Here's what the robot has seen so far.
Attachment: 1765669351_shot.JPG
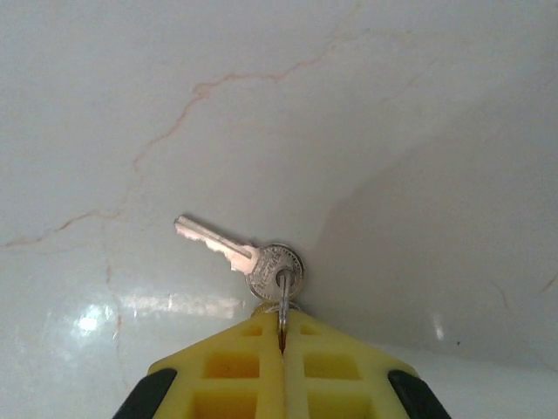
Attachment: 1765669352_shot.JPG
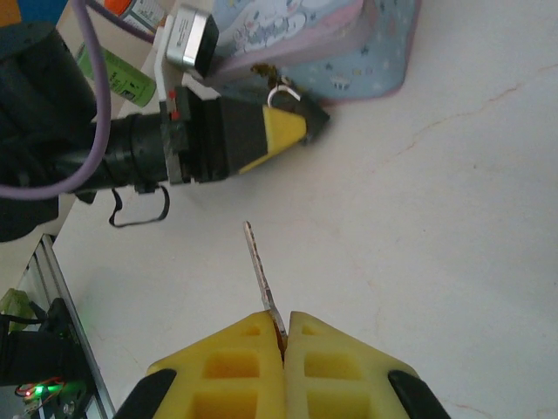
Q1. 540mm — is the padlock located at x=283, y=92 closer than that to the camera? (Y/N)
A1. Y

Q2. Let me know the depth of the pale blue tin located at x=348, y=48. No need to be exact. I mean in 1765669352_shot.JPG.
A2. roughly 215mm

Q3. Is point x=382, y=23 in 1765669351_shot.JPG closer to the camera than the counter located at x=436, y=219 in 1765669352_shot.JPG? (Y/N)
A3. Y

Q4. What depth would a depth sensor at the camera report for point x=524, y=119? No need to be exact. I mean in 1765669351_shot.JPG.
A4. roughly 80mm

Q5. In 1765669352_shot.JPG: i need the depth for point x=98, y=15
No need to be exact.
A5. roughly 596mm

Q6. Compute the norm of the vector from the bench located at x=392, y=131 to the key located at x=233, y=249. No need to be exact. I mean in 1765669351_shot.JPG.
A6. roughly 53mm

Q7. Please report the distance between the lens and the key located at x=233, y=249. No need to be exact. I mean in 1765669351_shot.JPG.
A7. roughly 97mm

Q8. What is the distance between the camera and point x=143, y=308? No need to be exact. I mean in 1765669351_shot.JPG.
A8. roughly 106mm

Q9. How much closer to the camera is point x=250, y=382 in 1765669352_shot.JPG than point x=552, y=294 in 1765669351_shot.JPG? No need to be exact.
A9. 25mm

